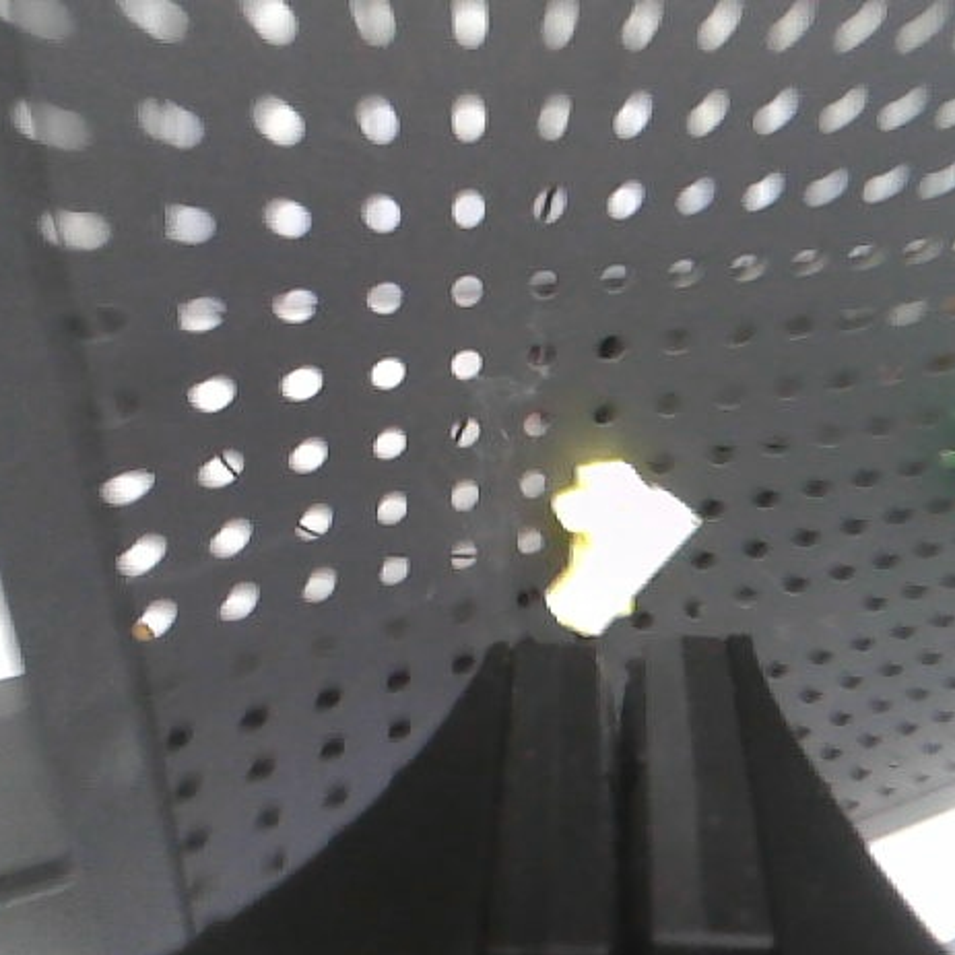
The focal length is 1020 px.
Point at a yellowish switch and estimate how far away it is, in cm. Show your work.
Position in the image: (626, 524)
Edge pixels: (550, 609), (646, 485)
Span in the image = √((646 - 550)² + (609 - 485)²) = 157 px
Actual span ≈ 3.6 cm
Distance = focal length × actual span / span in the image = 1020 × 3.6 / 157 = 23.4 cm
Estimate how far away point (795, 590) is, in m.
0.287
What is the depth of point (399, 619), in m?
0.232
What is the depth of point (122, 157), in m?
0.166
